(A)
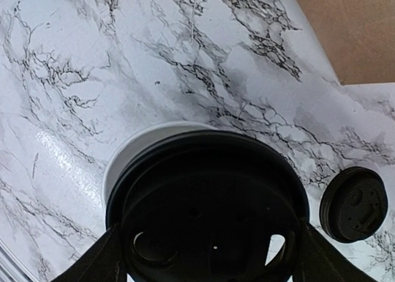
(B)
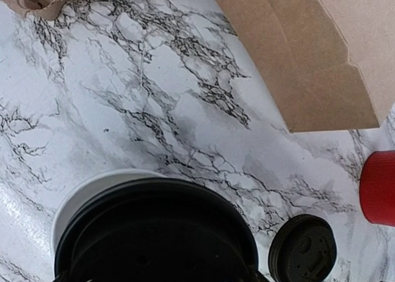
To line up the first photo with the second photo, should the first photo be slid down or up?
down
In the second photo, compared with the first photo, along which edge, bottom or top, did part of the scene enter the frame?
top
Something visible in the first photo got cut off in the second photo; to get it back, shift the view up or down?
down
